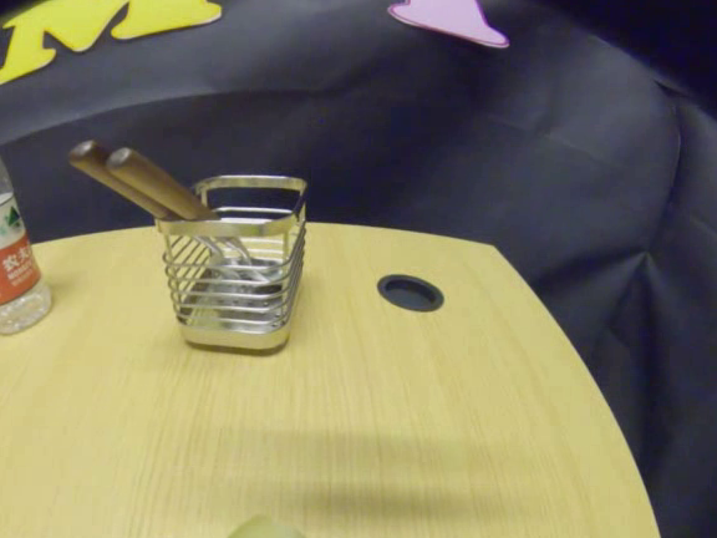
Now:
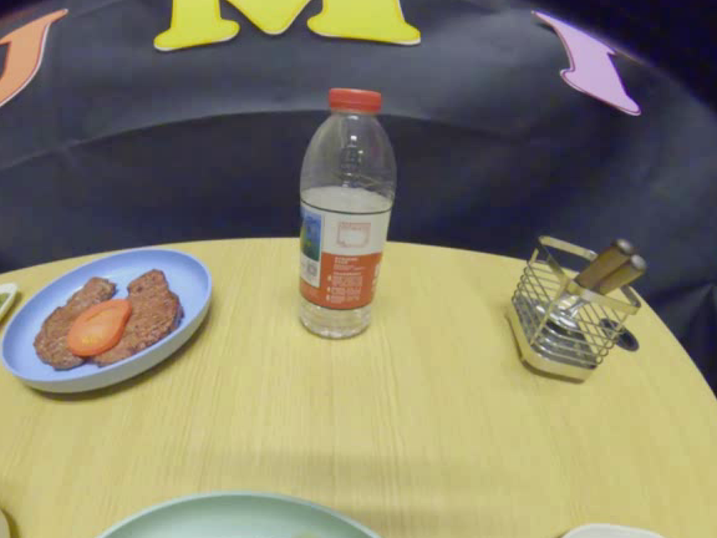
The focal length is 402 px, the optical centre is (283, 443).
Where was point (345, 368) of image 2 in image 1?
out of view
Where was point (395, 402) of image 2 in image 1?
out of view
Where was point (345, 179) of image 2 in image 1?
out of view
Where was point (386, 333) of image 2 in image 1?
[49, 321]
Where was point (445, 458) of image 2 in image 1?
out of view
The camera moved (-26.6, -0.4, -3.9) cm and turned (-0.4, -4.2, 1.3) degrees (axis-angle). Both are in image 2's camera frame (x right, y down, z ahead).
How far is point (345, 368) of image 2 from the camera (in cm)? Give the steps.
Match in image 1: out of view, so can't triangulate
Depth by eye ≈ 30.3 cm
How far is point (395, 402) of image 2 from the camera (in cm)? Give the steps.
Match in image 1: out of view, so can't triangulate
Depth by eye ≈ 28.1 cm
